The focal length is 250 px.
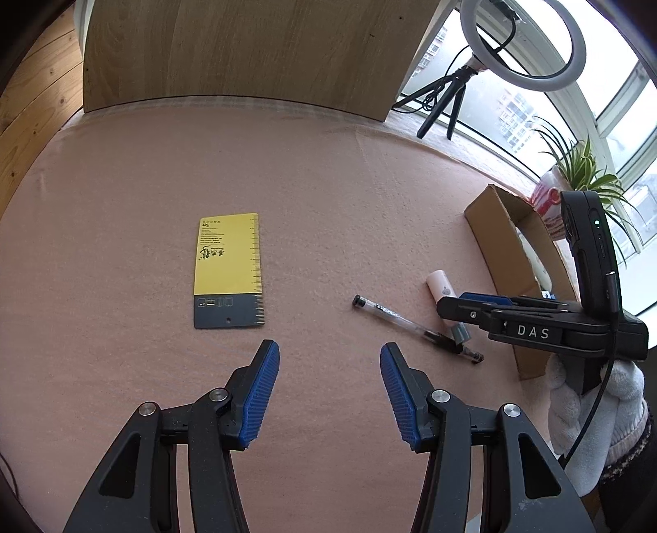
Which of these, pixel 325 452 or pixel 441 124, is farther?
pixel 441 124

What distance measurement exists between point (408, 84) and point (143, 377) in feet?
2.230

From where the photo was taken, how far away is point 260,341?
162 mm

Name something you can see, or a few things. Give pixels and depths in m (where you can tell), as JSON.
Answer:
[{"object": "tube", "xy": [439, 285], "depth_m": 0.223}, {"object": "tripod", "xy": [522, 45]}, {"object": "potted plant", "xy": [583, 164]}, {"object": "wooden board", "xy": [246, 53]}]

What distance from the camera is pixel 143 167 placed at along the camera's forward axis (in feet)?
0.617

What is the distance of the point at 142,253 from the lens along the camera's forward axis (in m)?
0.157

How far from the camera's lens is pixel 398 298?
216 millimetres

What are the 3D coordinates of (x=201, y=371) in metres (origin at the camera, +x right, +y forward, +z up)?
(-0.083, 0.140, -0.059)

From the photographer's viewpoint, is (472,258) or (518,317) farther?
(472,258)

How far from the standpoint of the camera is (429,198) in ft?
1.011

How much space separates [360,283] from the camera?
0.210 metres

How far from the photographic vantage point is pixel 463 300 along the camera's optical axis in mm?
178

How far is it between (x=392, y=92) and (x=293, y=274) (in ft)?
1.238

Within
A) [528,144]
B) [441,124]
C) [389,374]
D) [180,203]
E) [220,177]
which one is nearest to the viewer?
[389,374]

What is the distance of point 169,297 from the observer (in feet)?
0.499

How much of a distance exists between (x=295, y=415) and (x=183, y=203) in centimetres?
19.2

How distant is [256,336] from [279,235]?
0.086 metres

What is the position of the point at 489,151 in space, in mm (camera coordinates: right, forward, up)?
(504, 607, 406)
